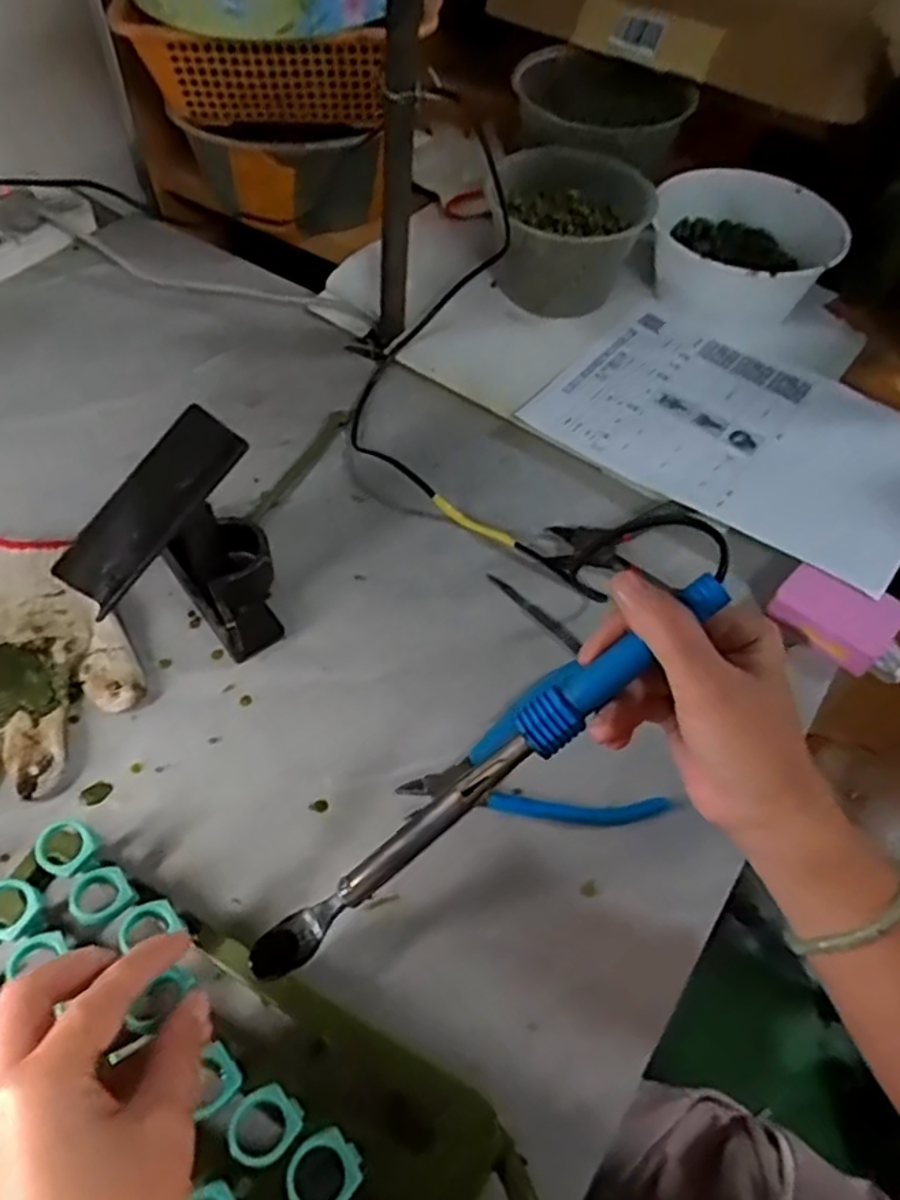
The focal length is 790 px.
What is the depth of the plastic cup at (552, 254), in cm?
71.7
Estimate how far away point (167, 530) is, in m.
0.441
